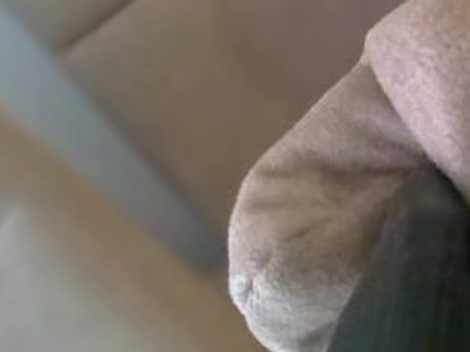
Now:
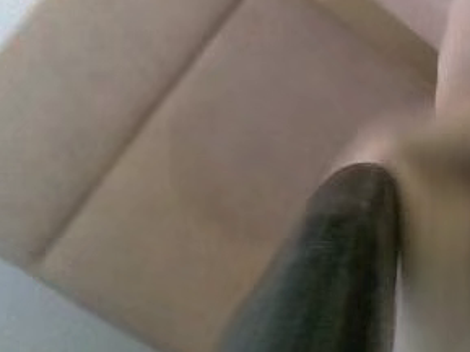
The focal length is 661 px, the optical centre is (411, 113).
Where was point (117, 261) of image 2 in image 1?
[138, 74]
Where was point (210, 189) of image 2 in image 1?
[245, 32]
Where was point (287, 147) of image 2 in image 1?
[328, 14]
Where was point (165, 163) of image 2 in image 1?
out of view
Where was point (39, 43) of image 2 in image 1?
out of view
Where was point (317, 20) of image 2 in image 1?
out of view
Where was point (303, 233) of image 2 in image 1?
on the gripper
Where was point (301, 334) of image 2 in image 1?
on the gripper
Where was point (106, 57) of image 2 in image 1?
out of view
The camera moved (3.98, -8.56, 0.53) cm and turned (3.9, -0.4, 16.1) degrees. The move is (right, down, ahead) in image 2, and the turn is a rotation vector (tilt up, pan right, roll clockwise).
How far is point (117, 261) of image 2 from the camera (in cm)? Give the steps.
Match in image 1: (138, 74)
Lens distortion: small
Corrected for the turn = (138, 74) rotated by (-3.9, 0.4, -16.1) degrees = (149, 195)
Disparity in y = 195 - 261 = -66 px
Pixels from centre = 195 - 113 = 82 px
Depth = (focal length * move down - pixels from centre * move ahead) / disparity = (661 * (-8.56) - 82 * 0.53) / (-66) = (-5658.16 - 43.46) / (-66) = -5701.62 / (-66) = 86.4 cm
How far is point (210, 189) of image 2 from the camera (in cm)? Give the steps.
Match in image 1: (245, 32)
Lens distortion: small
Corrected for the turn = (245, 32) rotated by (-3.9, 0.4, -16.1) degrees = (241, 125)
Disparity in y = 125 - 189 = -64 px
Pixels from centre = 125 - 113 = 12 px
Depth = (focal length * move down - pixels from centre * move ahead) / disparity = (661 * (-8.56) - 12 * 0.53) / (-64) = (-5658.16 - 6.36) / (-64) = -5664.52 / (-64) = 88.5 cm
